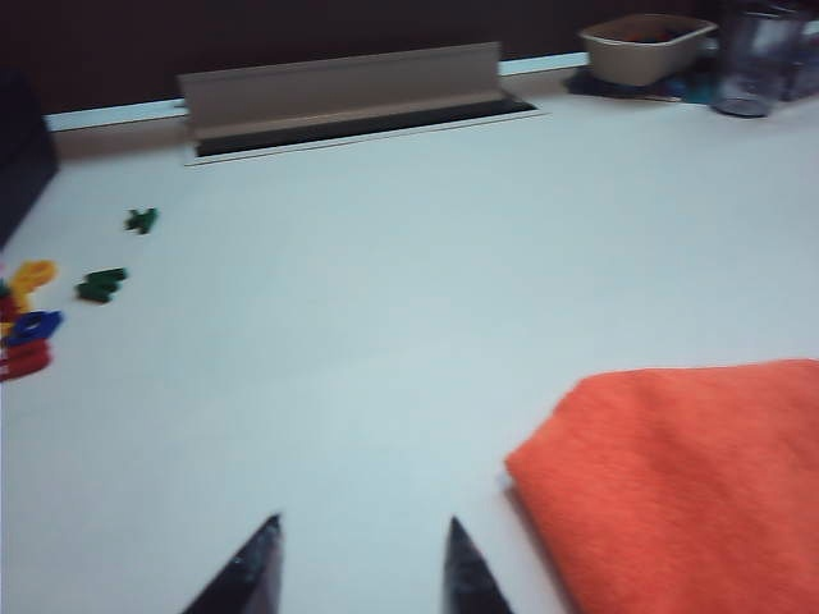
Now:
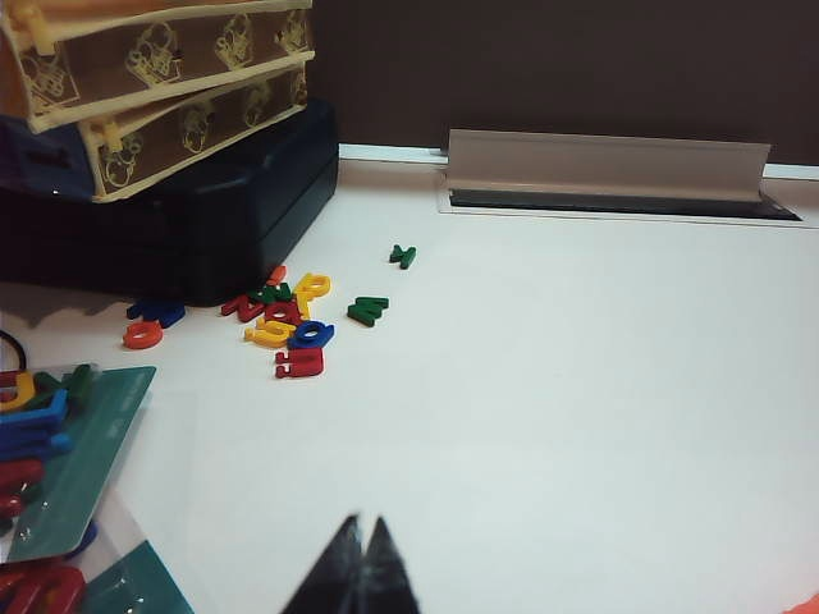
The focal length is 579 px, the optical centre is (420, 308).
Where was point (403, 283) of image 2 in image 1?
[144, 248]
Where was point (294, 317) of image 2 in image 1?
[11, 313]
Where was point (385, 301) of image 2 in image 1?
[122, 271]
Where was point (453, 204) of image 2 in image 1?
[199, 154]
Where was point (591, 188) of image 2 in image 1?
[344, 114]
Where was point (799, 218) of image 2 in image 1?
[535, 107]
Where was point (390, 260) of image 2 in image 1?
[127, 227]
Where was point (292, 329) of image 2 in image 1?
[8, 326]
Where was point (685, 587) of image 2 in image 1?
[426, 458]
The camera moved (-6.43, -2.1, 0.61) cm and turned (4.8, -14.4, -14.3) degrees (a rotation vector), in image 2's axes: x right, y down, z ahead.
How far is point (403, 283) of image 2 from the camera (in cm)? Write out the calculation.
Match in image 1: (144, 248)
Lens distortion: small
Corrected for the turn = (144, 248) rotated by (-4.8, 14.4, 14.3) degrees = (322, 256)
Parallax in x = 322 - 403 = -81 px
Pixels from centre = 322 - 420 = -98 px
Depth = (focal length × move right - pixels from centre × move ahead) / parallax = (579 × (-6.43) - (-98) × 0.61) / (-81) = (-3722.97 - (-59.78)) / (-81) = -3663.19 / (-81) = 45.2 cm
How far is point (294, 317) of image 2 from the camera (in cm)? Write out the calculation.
Match in image 1: (11, 313)
Lens distortion: small
Corrected for the turn = (11, 313) rotated by (-4.8, 14.4, 14.3) degrees = (203, 286)
Parallax in x = 203 - 294 = -91 px
Pixels from centre = 203 - 420 = -217 px
Depth = (focal length × move right - pixels from centre × move ahead) / parallax = (579 × (-6.43) - (-217) × 0.61) / (-91) = (-3722.97 - (-132.37)) / (-91) = -3590.6 / (-91) = 39.5 cm
